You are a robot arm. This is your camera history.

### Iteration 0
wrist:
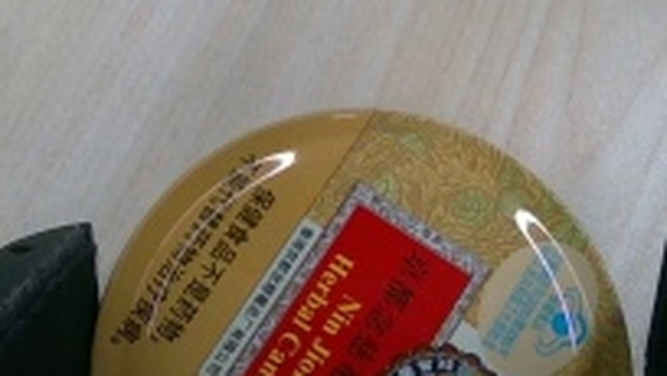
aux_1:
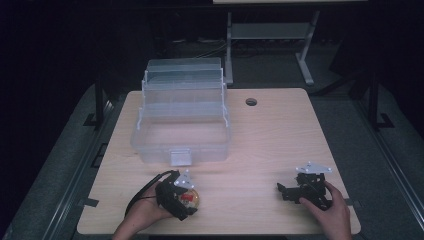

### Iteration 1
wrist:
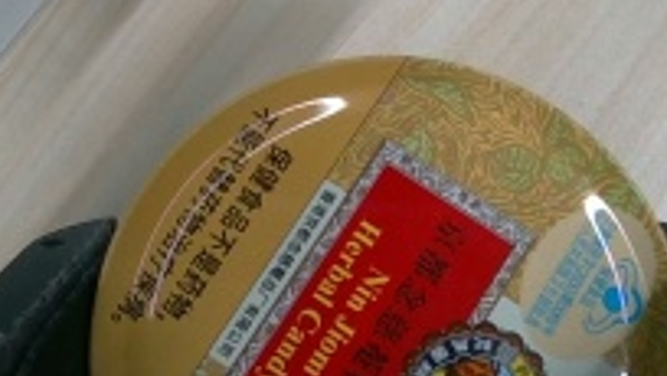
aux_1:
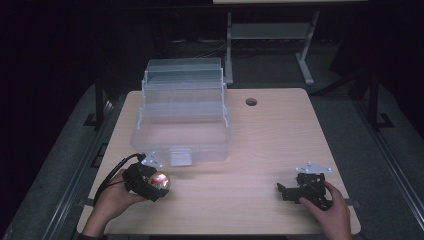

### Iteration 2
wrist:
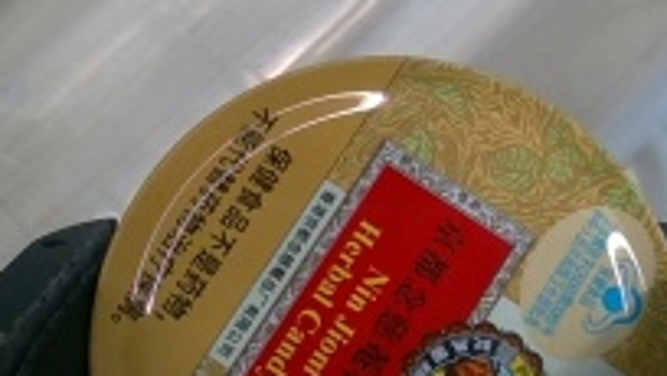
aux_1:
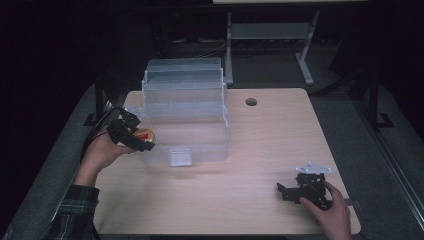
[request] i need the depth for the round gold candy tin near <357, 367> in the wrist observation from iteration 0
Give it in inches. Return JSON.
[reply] {"result_in": 3.6}
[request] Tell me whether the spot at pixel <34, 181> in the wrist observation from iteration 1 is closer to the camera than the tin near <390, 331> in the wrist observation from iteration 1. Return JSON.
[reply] {"result": false}
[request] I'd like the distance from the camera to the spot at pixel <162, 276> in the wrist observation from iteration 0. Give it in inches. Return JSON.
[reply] {"result_in": 3.6}
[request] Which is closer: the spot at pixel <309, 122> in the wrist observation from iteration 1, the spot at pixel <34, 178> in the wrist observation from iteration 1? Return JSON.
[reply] {"result": "spot at pixel <309, 122> in the wrist observation from iteration 1"}
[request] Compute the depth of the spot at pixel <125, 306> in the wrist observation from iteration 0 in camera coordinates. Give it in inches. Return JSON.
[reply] {"result_in": 3.6}
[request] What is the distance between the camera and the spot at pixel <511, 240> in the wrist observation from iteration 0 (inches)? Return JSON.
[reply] {"result_in": 3.7}
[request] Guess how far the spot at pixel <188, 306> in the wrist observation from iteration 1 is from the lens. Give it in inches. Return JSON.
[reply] {"result_in": 3.0}
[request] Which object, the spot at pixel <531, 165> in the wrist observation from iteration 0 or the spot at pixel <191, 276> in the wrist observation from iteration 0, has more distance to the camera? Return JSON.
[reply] {"result": "spot at pixel <531, 165> in the wrist observation from iteration 0"}
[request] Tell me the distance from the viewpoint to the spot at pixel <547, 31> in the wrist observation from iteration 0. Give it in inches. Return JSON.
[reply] {"result_in": 5.1}
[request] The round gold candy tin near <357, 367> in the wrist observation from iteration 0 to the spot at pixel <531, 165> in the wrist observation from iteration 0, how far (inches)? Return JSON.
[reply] {"result_in": 2.1}
